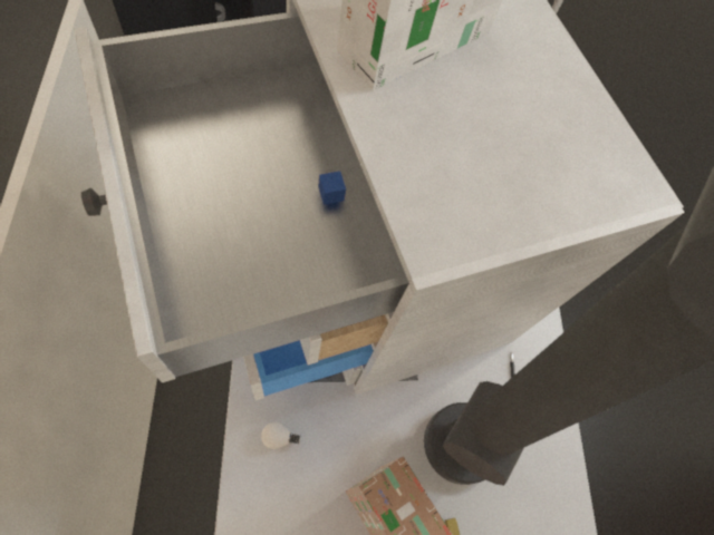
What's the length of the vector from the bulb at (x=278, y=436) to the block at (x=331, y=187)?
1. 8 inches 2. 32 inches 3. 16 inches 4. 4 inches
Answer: 3
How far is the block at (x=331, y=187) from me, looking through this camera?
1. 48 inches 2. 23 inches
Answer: 2
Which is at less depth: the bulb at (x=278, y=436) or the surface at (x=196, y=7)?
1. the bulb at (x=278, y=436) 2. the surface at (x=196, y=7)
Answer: 1
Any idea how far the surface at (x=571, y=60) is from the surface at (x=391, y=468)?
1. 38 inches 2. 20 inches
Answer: 2
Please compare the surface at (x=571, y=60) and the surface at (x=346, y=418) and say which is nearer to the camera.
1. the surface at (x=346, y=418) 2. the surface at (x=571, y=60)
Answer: 2
